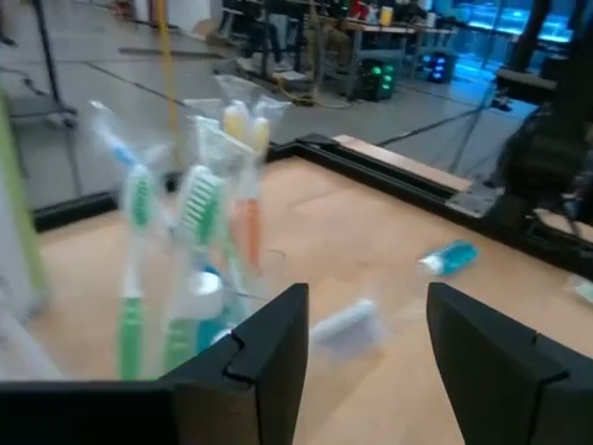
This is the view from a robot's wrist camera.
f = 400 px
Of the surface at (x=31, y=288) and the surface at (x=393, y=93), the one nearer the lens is the surface at (x=31, y=288).
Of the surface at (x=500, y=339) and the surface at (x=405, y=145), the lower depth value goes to the surface at (x=500, y=339).
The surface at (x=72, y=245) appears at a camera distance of 426 millimeters.
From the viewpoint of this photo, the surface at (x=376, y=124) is 3919 millimeters away.
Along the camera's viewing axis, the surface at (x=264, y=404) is 65 millimeters out.
